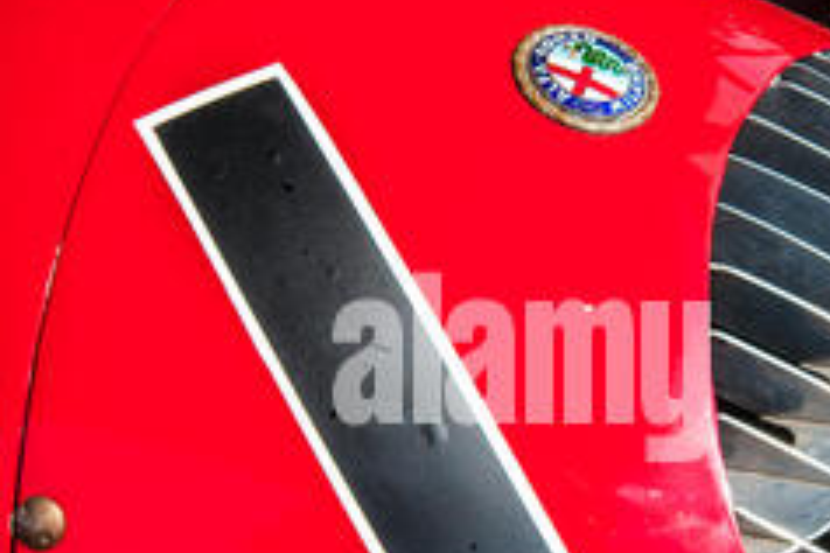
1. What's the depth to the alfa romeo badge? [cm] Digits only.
105.9
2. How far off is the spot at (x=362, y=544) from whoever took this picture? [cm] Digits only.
95.4
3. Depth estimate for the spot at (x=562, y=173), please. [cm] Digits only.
102.1
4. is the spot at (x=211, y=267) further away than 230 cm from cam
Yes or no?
no
